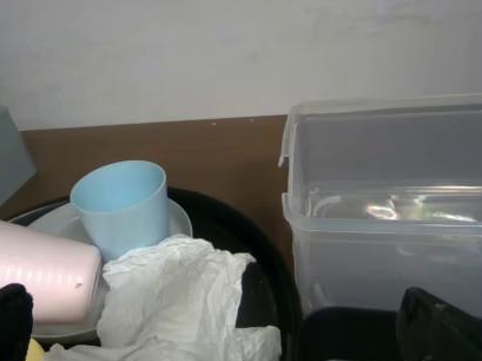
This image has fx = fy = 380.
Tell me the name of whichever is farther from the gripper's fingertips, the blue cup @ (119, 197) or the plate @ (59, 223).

The plate.

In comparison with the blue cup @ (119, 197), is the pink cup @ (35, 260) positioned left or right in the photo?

Left.

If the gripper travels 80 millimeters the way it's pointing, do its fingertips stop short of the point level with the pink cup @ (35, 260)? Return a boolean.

True

